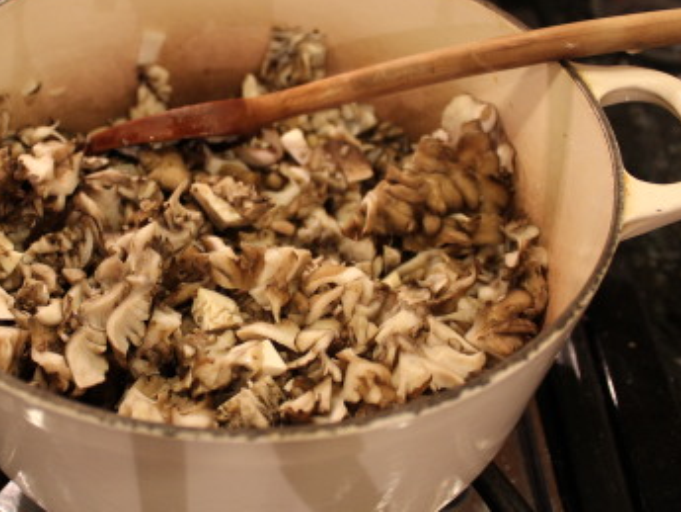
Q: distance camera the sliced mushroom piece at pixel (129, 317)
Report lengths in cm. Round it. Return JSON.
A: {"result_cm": 51}
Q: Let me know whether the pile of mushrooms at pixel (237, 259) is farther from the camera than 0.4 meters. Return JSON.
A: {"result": true}
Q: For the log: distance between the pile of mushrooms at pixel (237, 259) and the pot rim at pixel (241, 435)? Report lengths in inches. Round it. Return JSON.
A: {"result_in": 6}
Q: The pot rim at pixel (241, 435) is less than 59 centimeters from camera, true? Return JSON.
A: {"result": true}
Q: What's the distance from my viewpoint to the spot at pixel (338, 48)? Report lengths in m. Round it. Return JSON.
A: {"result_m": 0.63}
